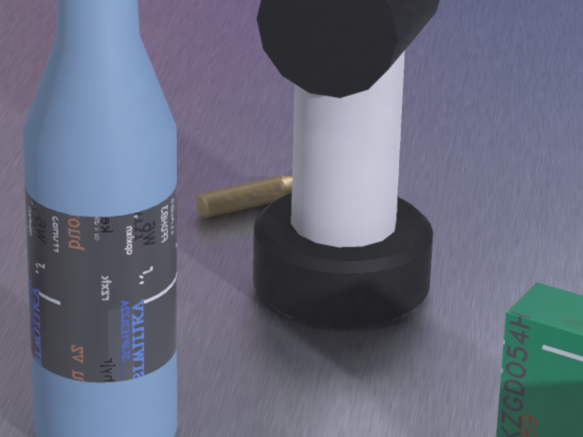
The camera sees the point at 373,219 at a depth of 99.5 cm.
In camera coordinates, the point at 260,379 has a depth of 96.1 cm.
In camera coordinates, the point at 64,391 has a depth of 88.7 cm.
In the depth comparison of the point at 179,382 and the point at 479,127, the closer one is the point at 179,382.
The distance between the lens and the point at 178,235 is 107.7 cm.
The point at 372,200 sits 98.9 cm from the camera.
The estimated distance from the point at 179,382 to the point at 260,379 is 3.5 cm.
